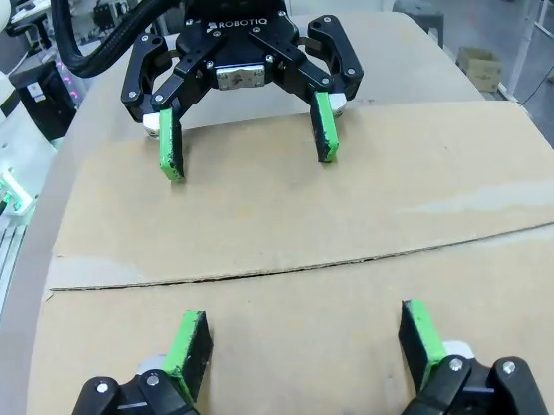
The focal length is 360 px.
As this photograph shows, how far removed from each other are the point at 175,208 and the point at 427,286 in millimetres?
143

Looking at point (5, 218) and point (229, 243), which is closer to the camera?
point (229, 243)

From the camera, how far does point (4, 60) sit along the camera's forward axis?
2383 millimetres

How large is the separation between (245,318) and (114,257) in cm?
7.9

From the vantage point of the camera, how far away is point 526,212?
18.0cm

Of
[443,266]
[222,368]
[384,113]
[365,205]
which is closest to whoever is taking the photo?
[222,368]

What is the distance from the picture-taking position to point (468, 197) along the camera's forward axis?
0.19 meters

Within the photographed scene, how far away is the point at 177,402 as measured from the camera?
88 millimetres

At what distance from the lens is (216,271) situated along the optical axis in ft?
0.58

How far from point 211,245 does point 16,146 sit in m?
0.52

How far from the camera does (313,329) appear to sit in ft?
0.46

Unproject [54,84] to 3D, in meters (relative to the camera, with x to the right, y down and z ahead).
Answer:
(-1.163, -0.641, 1.562)

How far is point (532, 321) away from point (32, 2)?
245.2cm

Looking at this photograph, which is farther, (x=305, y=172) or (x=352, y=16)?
(x=352, y=16)

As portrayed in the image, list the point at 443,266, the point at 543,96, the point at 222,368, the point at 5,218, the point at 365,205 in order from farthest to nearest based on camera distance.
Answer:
1. the point at 543,96
2. the point at 5,218
3. the point at 365,205
4. the point at 443,266
5. the point at 222,368

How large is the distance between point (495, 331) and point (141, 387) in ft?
0.45

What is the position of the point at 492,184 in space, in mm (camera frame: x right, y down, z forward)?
(133, -14, 195)

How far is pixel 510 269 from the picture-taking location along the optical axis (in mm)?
160

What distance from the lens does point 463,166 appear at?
0.677 feet

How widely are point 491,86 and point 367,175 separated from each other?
2138mm

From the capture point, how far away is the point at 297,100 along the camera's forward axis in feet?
1.43

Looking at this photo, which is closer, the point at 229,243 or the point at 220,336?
the point at 220,336

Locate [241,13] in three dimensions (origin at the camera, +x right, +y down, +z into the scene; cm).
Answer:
(-2.5, -13.1, 22.0)
